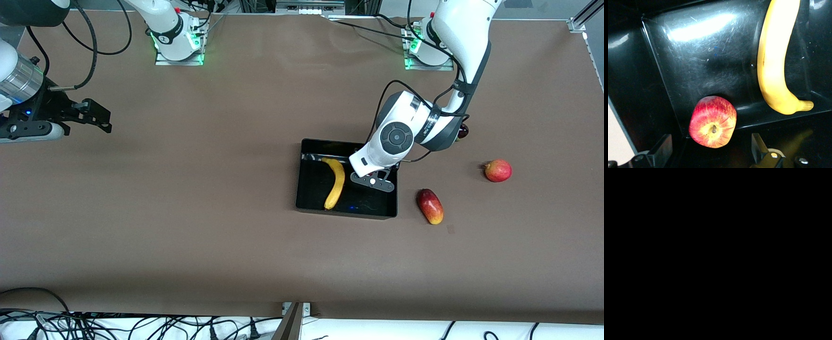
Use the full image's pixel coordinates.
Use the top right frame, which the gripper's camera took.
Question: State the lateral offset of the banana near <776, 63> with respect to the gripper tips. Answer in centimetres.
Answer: 8.5 right

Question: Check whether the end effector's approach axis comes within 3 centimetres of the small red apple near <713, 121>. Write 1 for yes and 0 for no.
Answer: 1

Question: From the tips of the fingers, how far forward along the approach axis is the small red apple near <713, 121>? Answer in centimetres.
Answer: 1.6

